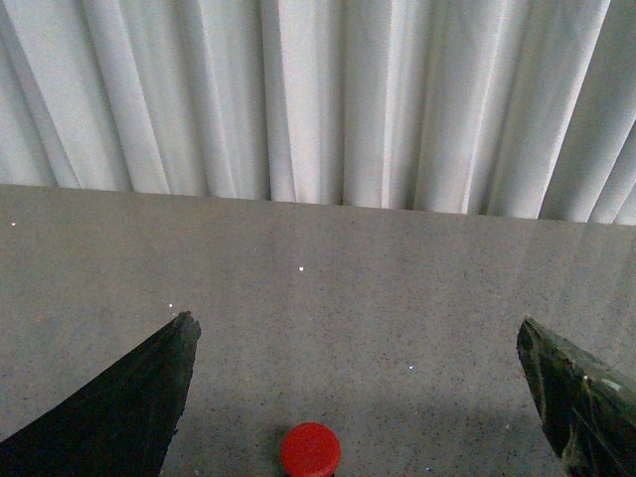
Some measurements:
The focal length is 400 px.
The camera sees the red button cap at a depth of 0.25 m.
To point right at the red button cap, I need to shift 0.01 m to the left and 0.17 m down.
